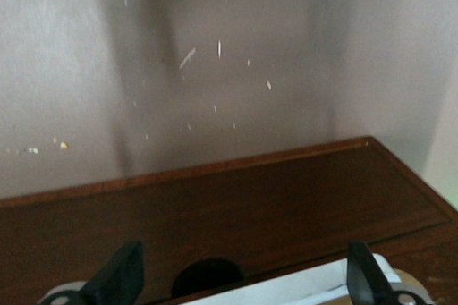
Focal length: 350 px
Operator: Relative to my gripper, is the handle @ (273, 297) on the left or the right?
Robot: right
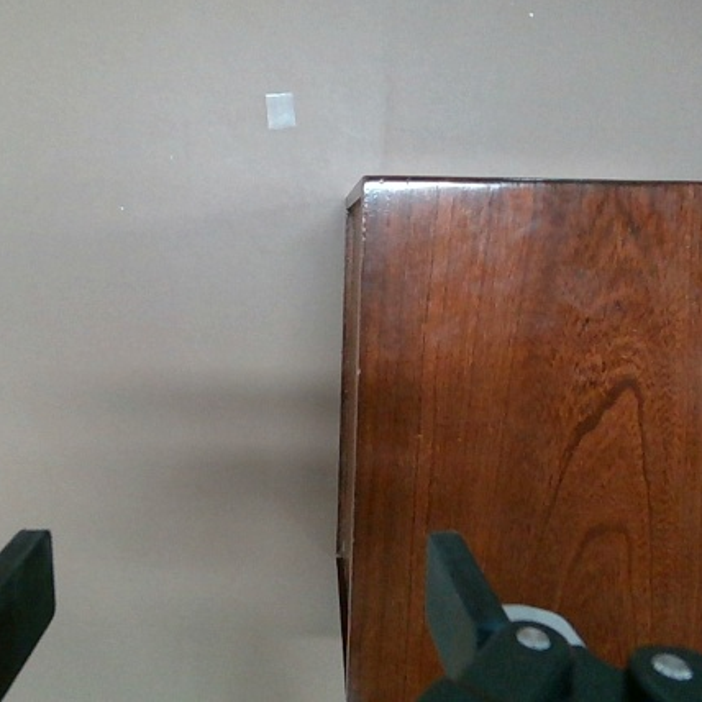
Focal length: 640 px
Operator: Relative to my gripper, is the box @ (568, 438) on the left or the right?
Robot: right
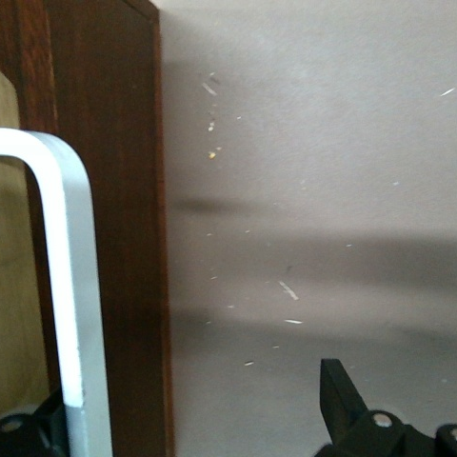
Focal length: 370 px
Operator: Relative to my gripper, is the handle @ (75, 262) on the left or the right?
Robot: left
